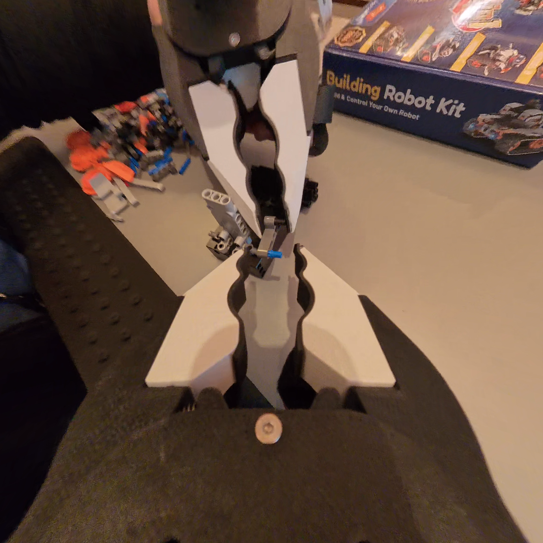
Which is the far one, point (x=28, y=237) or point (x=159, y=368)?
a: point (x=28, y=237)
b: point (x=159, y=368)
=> a
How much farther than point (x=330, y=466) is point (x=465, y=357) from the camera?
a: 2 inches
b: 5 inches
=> b
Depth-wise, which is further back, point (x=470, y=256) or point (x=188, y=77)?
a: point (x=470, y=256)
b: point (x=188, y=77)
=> a
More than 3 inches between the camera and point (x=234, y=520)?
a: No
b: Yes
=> a
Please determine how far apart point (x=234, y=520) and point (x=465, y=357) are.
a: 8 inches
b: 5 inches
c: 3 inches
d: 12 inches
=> a
